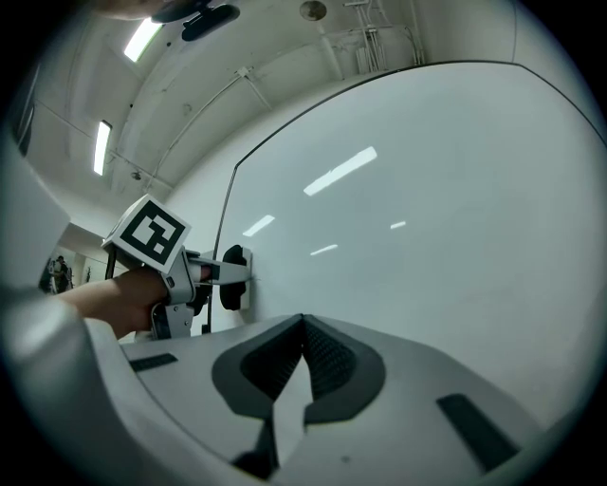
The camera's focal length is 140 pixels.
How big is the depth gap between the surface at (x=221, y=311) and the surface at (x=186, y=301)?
Just about 6.0 in.
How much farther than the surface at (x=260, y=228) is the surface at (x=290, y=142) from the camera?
About 1.8 in further away.
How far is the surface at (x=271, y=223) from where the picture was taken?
That's 10.1 in.
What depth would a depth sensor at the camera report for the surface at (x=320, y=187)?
It's about 8.5 in away.
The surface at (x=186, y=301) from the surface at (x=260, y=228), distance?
That's roughly 7.1 in.
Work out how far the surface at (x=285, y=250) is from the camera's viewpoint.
8.5 in, roughly.
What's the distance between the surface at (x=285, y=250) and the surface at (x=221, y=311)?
Just about 8.8 in.
